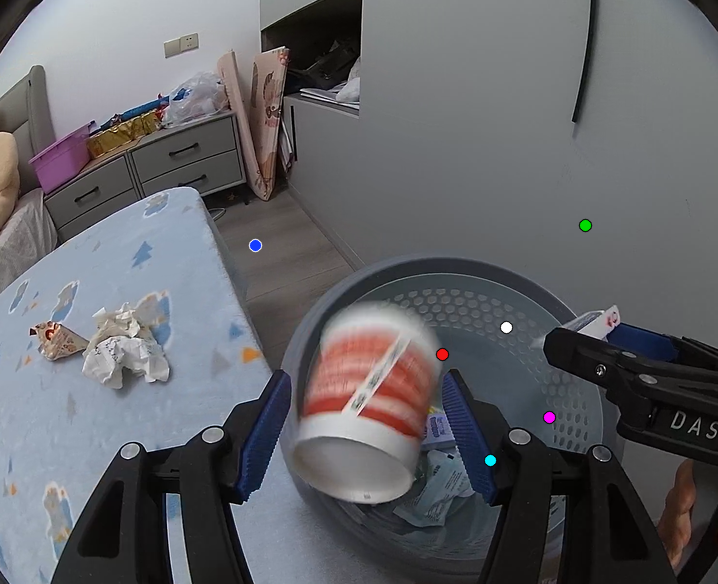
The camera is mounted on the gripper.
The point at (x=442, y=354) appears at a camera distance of 342 mm.
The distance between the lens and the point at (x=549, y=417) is 236 mm.
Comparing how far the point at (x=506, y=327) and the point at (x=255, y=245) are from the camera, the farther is the point at (x=255, y=245).
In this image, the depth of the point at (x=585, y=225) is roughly 279 mm.
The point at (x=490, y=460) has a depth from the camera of 65 mm.
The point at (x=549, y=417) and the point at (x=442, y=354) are 149 mm apart.
